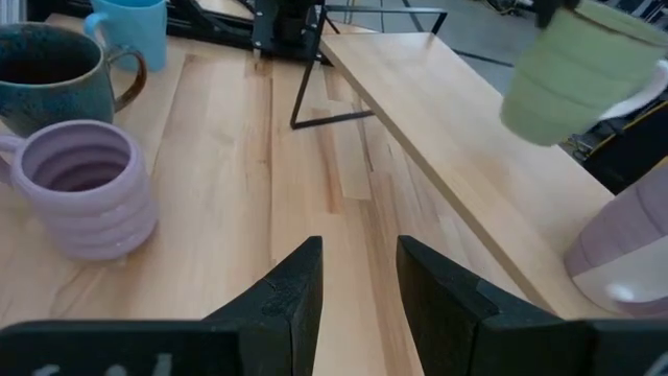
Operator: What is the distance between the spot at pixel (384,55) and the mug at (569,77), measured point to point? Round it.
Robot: About 20 cm apart.
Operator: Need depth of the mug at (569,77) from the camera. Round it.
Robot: I'd estimate 26 cm.
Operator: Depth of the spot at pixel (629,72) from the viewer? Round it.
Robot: 24 cm.
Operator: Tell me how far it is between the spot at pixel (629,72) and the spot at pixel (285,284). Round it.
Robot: 31 cm or so.
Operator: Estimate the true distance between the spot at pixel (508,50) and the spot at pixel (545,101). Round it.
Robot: Estimated: 348 cm.
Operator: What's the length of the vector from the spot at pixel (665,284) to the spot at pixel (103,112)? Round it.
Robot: About 48 cm, straight-line.
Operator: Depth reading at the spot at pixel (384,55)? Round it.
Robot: It's roughly 41 cm from the lens.
